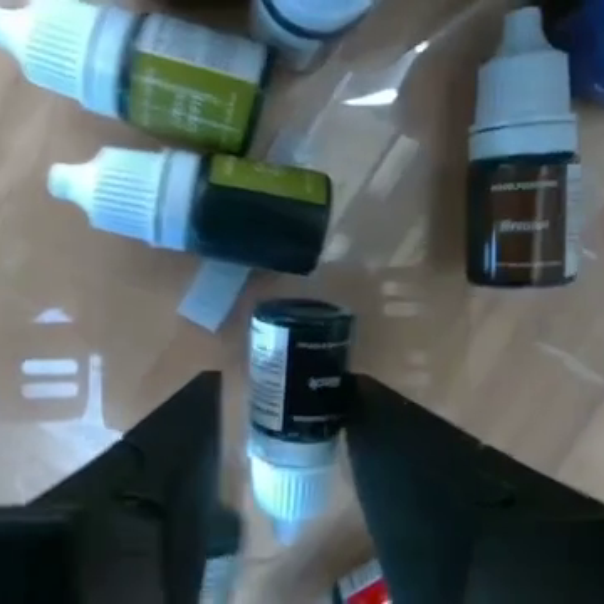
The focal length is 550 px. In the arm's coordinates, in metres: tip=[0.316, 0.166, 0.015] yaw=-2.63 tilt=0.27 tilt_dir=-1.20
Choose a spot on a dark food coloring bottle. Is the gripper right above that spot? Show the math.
Dark food coloring bottle: at (297, 373)
Spot straight below the gripper: (293, 401)
Error right in the picture ≈ -0.001 m
Error up in the picture ≈ 0.009 m
Picture right, in the arm's axes = (cos(yaw), sin(yaw)) = (cos(-2.63), sin(-2.63)) = (-0.872, -0.490)
Picture up, in the arm's axes = (-sin(yaw), cos(yaw)) = (0.490, -0.872)
Move = error right × picture right + error up × picture up = -0.001 × (-0.872, -0.490) + 0.009 × (0.490, -0.872) = (0.005, -0.007) m
Goal = tip + move = (0.316, 0.166) + (0.005, -0.007) = (0.321, 0.159) m
Length of the move = √(0.005² + (-0.007)²) = 0.009 m
Lined up (within 0.02 m)? 0.009 < 0.02, so yes
